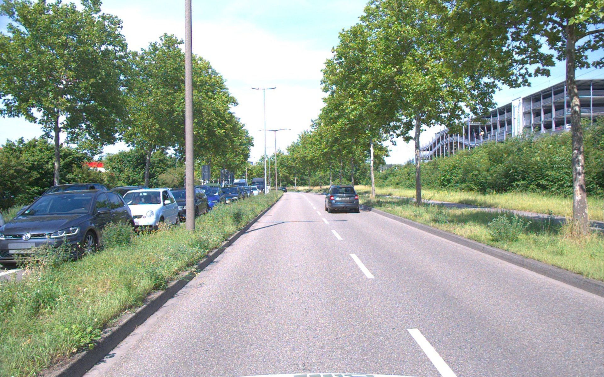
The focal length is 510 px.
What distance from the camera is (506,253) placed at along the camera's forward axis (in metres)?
10.4

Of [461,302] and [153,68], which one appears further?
[153,68]

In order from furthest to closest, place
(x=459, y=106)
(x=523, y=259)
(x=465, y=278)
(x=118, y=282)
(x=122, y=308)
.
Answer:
1. (x=459, y=106)
2. (x=523, y=259)
3. (x=465, y=278)
4. (x=118, y=282)
5. (x=122, y=308)

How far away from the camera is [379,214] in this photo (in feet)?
77.8

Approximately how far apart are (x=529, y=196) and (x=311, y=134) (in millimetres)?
42520

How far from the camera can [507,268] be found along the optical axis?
9.05 metres

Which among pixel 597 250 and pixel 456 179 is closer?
pixel 597 250

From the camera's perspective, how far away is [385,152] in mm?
56442

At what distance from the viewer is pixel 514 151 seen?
38861 millimetres

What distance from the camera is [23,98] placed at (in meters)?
22.0

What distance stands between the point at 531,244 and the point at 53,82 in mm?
21509

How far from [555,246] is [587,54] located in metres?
7.27

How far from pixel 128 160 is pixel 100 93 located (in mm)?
36182

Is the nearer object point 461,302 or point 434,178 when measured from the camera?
point 461,302

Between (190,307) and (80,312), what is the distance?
2.04 meters

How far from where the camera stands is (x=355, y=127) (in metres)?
42.6

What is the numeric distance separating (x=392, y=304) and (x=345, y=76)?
20453 mm

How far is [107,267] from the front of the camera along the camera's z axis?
7314 millimetres

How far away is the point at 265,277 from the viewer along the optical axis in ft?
27.0

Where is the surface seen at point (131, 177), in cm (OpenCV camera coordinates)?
(-2049, -89, 5932)

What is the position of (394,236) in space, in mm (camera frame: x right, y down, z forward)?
(2489, 1382, 14479)

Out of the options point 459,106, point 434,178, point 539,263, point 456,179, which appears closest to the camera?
point 539,263

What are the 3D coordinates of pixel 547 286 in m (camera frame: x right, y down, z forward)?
(3.58, 1.43, 7.56)
